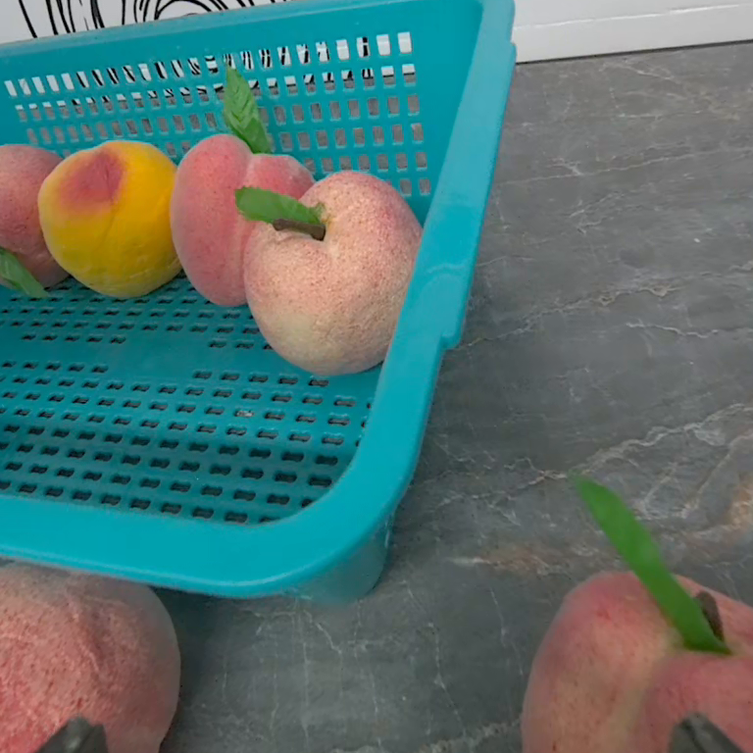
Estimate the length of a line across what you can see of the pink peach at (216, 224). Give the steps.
Physical size ≈ 6.1 cm
Opposite edges: (188, 276), (256, 153)
Apparent size = √((256 - 188)² + (276 - 153)²) = 141 px
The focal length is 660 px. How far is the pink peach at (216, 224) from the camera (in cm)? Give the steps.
Depth = focal length · physical size / apparent size = 660 · 6.1 / 141 = 28.6 cm
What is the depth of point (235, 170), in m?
0.293
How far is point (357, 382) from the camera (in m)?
0.289
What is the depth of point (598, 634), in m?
0.148
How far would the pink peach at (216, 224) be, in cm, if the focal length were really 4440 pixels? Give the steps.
Depth = focal length · physical size / apparent size = 4440 · 6.1 / 141 = 192.1 cm
